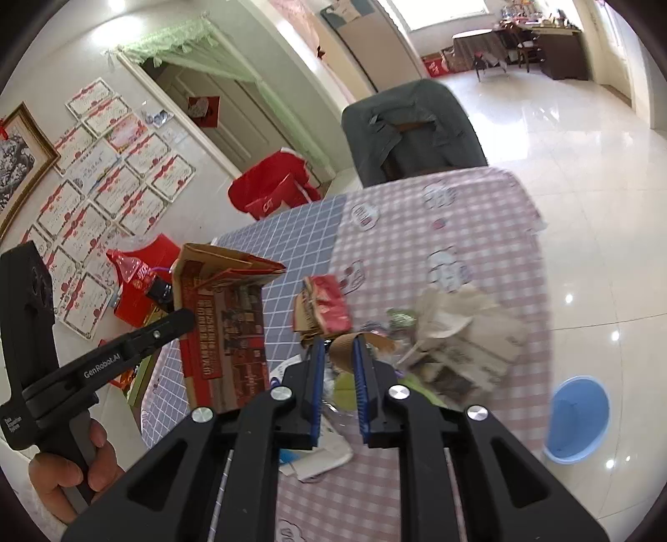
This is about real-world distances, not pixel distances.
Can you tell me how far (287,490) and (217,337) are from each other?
0.266m

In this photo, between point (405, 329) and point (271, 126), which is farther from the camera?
point (271, 126)

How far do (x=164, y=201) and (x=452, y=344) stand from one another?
1439mm

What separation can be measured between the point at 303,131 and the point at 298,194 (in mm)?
1441

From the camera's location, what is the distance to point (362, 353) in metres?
0.105

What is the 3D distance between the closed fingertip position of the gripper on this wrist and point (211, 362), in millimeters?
107

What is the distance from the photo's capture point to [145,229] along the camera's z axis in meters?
1.021

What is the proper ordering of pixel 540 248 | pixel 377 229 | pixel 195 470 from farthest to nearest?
pixel 377 229, pixel 540 248, pixel 195 470

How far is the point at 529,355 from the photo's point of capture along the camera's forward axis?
216 millimetres

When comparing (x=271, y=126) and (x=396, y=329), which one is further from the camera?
(x=271, y=126)

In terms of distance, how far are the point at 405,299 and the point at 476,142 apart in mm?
866

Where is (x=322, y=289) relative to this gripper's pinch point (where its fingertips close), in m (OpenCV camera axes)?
(-0.023, -0.021, 0.273)

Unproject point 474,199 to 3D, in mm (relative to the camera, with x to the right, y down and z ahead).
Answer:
(237, -139, 381)

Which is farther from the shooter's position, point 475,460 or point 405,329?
point 405,329

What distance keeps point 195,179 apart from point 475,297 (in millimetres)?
1537

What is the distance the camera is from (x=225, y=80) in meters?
1.589

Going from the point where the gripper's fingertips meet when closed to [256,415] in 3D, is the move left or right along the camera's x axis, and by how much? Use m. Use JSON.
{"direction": "left", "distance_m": 0.025}

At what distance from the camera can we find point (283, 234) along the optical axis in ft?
2.180

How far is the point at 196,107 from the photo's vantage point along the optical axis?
172.2 cm

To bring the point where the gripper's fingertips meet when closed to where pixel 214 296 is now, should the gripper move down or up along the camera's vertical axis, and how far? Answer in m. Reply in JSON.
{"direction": "up", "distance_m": 0.024}

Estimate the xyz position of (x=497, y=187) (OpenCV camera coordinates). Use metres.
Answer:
(0.282, -0.162, 0.363)

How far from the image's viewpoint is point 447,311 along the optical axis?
0.945ft

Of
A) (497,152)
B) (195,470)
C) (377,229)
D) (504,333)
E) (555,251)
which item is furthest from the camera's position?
(497,152)

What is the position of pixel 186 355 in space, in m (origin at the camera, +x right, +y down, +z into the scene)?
(-0.107, 0.054, 0.156)

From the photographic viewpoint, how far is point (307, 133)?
2108mm

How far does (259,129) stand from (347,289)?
7.406 feet

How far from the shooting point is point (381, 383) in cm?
8.7
